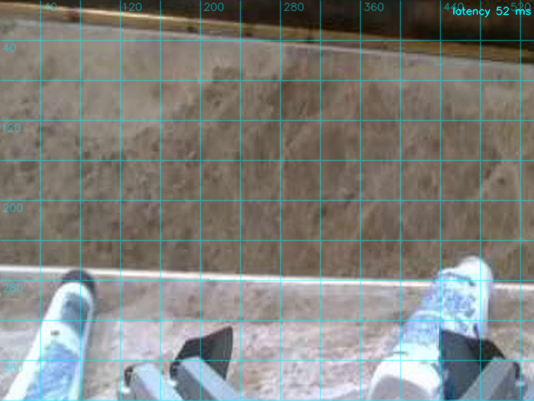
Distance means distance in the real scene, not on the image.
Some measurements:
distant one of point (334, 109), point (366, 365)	point (334, 109)
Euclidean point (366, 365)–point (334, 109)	12.4 cm
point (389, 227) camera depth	34.1 cm
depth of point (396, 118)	32.6 cm
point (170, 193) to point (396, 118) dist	15.4 cm
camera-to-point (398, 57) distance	31.8 cm
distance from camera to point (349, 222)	34.0 cm
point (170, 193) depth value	33.4 cm
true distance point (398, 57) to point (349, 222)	8.9 cm
